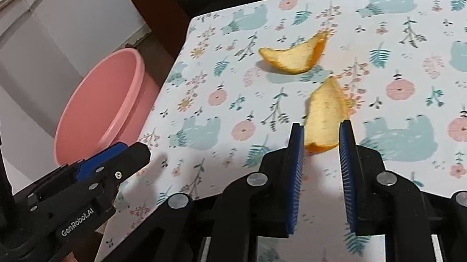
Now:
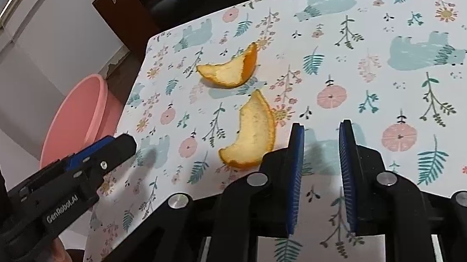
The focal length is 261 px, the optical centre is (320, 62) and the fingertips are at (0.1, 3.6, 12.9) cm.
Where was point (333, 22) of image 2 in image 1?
[395, 21]
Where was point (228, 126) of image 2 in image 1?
[292, 111]
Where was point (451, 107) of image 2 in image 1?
out of view
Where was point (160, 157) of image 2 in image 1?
[208, 139]
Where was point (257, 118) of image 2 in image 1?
[328, 104]
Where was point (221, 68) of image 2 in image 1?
[282, 53]
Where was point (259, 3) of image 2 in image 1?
out of view
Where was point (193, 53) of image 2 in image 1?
[246, 37]
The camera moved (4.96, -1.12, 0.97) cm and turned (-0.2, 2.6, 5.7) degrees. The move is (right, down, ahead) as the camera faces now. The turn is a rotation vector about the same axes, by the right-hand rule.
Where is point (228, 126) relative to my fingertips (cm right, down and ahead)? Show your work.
Match in image 1: (292, 111)
Lens distortion: too large to triangulate
Depth by eye ≈ 21.2 cm
Right of the camera ≈ -8.0 cm
Down from the camera ≈ 5.6 cm
Offset = (right, down, depth) − fingertips = (-8.0, 5.6, 21.2) − (0.1, 3.6, 12.9) = (-8.1, 2.0, 8.3) cm
Between the fingers? no
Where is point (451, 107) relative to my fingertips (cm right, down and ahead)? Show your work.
Match in image 1: out of view, so can't triangulate
Depth by eye ≈ 16.2 cm
Right of the camera ≈ 9.0 cm
Down from the camera ≈ 3.1 cm
Offset = (right, down, depth) − fingertips = (9.0, 3.1, 16.2) − (0.1, 3.6, 12.9) = (8.9, -0.5, 3.3) cm
Between the fingers? no
